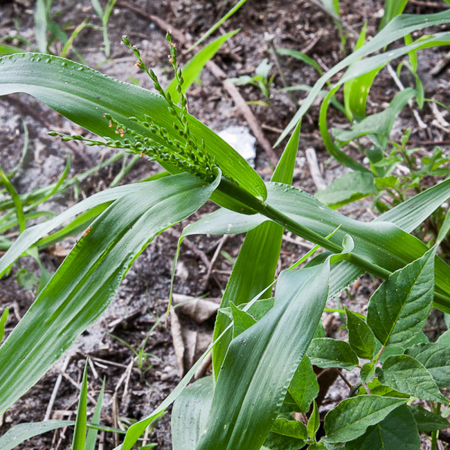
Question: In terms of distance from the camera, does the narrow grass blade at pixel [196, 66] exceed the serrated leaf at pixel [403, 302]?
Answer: yes

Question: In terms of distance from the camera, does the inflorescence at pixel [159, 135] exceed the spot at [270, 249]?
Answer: no

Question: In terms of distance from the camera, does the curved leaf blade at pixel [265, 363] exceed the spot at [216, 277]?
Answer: no

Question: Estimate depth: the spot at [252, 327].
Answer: Around 33.9 cm.

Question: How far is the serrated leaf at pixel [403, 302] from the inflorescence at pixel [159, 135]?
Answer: It comes to 15.6 cm.

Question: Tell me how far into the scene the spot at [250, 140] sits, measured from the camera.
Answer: 72.0 cm.

